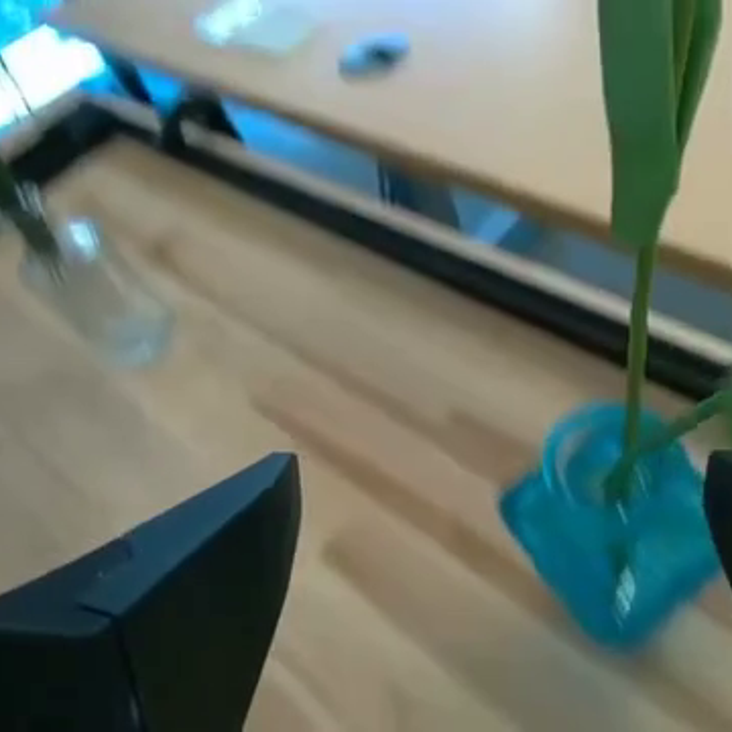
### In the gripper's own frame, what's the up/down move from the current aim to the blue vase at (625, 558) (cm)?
down by 8.3cm

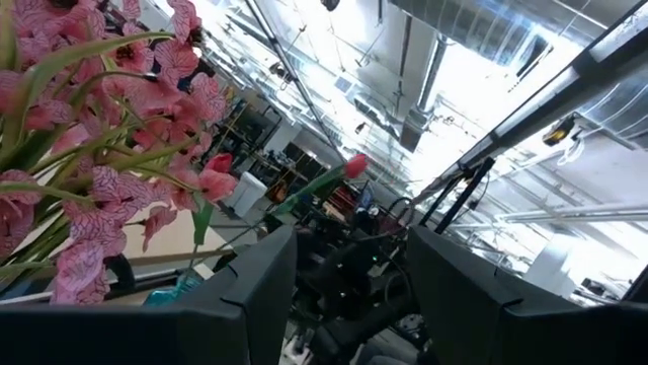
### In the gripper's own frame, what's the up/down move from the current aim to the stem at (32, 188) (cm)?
up by 0.4cm

